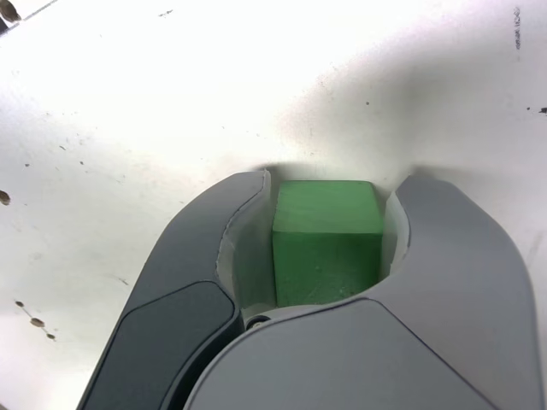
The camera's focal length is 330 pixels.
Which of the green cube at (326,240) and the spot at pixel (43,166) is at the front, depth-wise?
green cube at (326,240)
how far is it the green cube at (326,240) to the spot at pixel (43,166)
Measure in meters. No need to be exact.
0.16
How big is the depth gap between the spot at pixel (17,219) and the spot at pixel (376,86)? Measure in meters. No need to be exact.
0.07
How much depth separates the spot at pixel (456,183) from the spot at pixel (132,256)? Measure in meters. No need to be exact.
0.06
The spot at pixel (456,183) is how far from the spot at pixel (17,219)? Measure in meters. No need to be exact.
0.24
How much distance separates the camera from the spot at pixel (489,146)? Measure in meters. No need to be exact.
0.13
